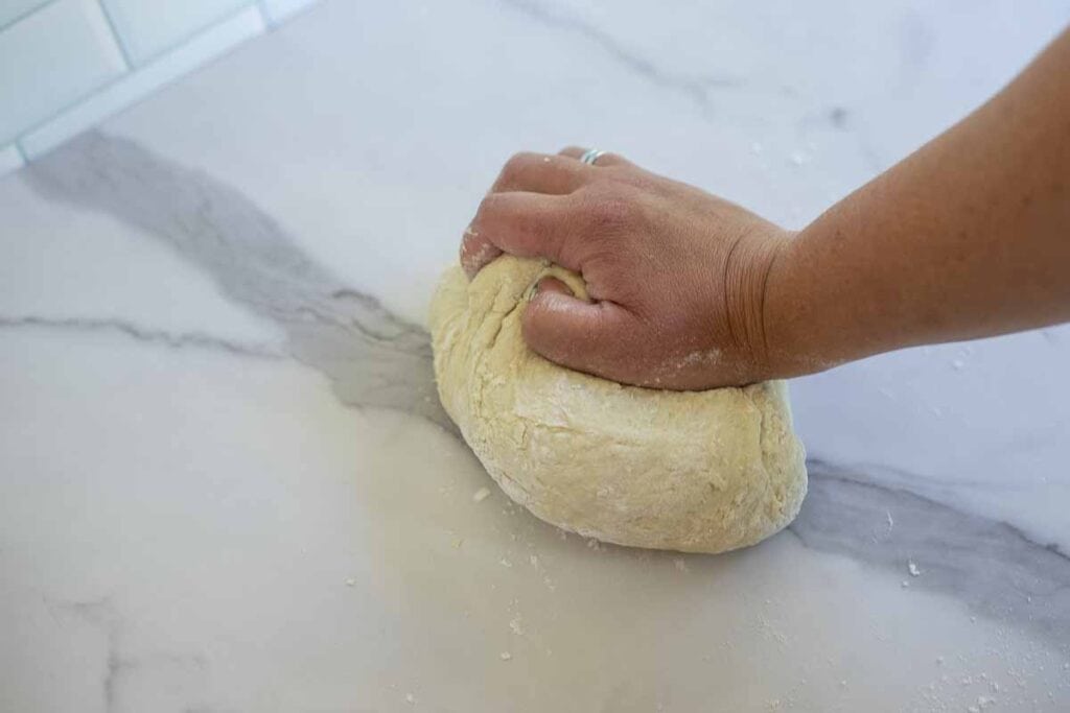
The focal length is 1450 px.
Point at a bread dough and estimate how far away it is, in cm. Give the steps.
Position in the image: (610, 432)
Edges: (434, 339), (787, 522)
Span in the image = sqrt((787 - 434)**2 + (522 - 339)**2) = 398 px
True span ~ 20.5 cm
Depth = focal length * true span / span in the image = 1450 * 20.5 / 398 = 74.7 cm
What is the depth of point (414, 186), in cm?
92.9
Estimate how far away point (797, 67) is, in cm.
98.0
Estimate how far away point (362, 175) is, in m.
0.934
